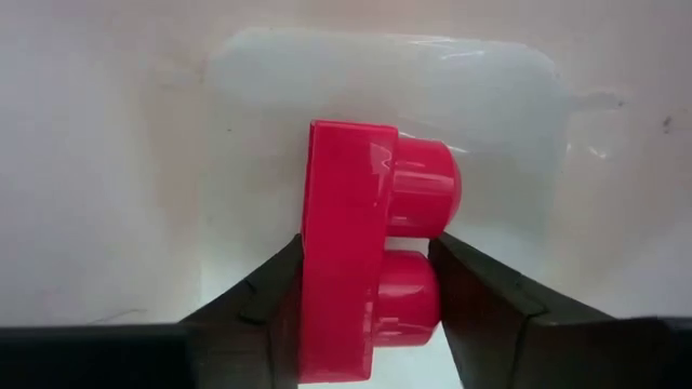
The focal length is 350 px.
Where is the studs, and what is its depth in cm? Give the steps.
Position in the image: (416, 292)
Endpoints: (404, 346), (409, 251)
Size in the image = sqrt((409 - 404)^2 + (346 - 251)^2) = 95 px
Real size: about 2.5 cm
Depth = focal length * real size / size in the image = 350 * 2.5 / 95 = 9.2 cm
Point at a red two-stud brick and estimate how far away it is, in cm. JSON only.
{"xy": [368, 217], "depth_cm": 8.4}
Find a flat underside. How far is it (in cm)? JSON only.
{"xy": [315, 254], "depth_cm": 8.3}
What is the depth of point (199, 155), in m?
0.12
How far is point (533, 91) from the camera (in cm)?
12.0
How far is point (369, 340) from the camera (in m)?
0.09
